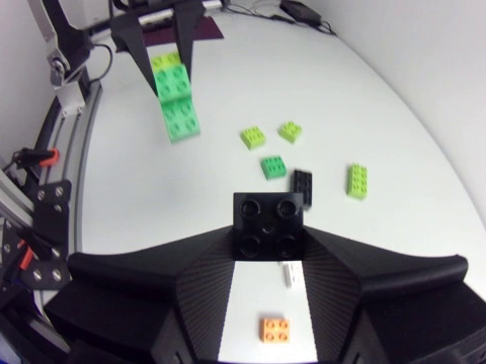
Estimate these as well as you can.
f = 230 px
Prompt: Judging by the image, how wide do you think the black brick is?
Response: About 3.1cm.

Prompt: In this picture, how far from the camera is the black brick?
Response: About 10.0cm.

